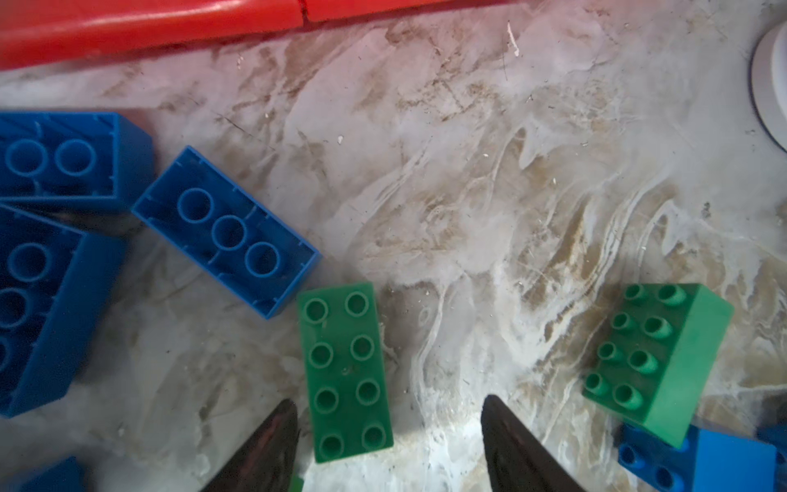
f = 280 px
Suppose the blue brick at column 690, row 465 leans over sideways onto the blue lego at column 228, row 233. Which side of the blue brick at column 690, row 465 should be propped, right or left, camera's view?
(a) right
(b) left
-> b
To slide the blue brick at column 690, row 465 horizontally in the image until it touches the small green brick at column 337, row 311, which way does the blue brick at column 690, row 465 move, right or left?
(a) right
(b) left
-> b
Would denying that the green lego at column 657, row 354 is to the right of the small green brick at column 337, row 311 be a mistake?
(a) no
(b) yes
-> b
From the camera's view, to catch the blue lego at column 228, row 233 before it topples sideways into the green lego at column 657, row 354, put the support on its right or left side?
(a) right
(b) left
-> a
